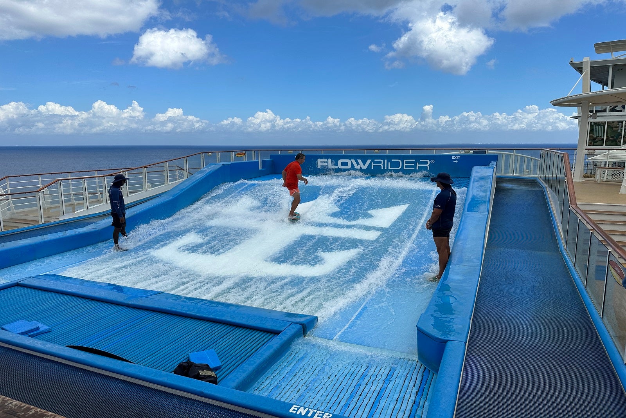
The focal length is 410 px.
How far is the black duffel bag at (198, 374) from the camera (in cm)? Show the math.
Edges: (173, 371), (217, 382)
Physical size ≈ 39.6 cm
Size in pixels = √((217 − 173)² + (382 − 371)²) = 45 px
Distance from the camera = focal length × physical size ÷ size in pixels = 410 × 39.6 ÷ 45 = 360.8 cm
